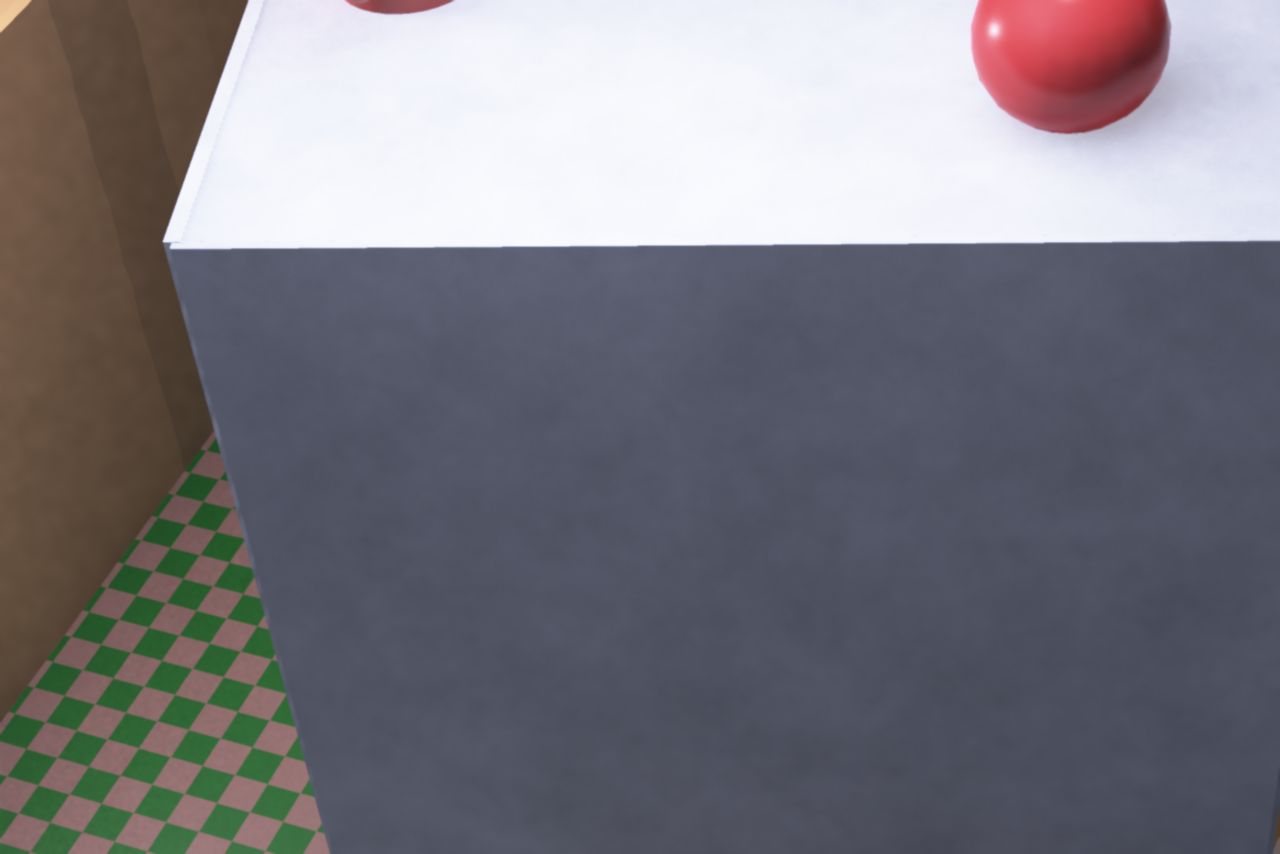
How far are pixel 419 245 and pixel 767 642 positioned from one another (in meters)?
0.249

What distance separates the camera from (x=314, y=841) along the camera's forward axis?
139.5cm

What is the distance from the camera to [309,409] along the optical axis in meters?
1.002

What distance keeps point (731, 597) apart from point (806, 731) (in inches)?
3.58

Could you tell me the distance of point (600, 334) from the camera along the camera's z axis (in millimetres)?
961

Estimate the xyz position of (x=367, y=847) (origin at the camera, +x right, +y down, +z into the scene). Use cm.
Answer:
(-13.0, 20.0, 119.9)

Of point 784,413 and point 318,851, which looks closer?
point 784,413

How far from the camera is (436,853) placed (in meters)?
1.198

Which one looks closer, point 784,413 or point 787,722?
point 784,413

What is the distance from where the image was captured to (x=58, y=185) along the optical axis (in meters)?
1.422

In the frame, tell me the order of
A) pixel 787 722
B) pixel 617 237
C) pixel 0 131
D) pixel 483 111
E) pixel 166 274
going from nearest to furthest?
pixel 617 237
pixel 483 111
pixel 787 722
pixel 0 131
pixel 166 274

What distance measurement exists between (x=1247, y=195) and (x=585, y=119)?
0.837 ft

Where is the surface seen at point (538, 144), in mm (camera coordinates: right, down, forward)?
(-39, -110, 979)

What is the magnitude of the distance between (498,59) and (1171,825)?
1.496 feet

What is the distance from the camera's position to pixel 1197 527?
100.3 centimetres

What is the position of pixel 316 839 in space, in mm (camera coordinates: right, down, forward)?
(-179, 228, 1396)

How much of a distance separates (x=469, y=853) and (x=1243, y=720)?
14.43 inches

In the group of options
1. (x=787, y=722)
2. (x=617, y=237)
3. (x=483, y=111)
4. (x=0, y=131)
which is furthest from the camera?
(x=0, y=131)

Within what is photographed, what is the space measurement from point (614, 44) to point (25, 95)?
0.479 metres

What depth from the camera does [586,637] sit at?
1.082m

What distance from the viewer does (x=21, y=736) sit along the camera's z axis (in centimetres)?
146.9

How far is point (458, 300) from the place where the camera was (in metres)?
0.955

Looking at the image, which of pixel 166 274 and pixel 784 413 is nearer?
pixel 784 413
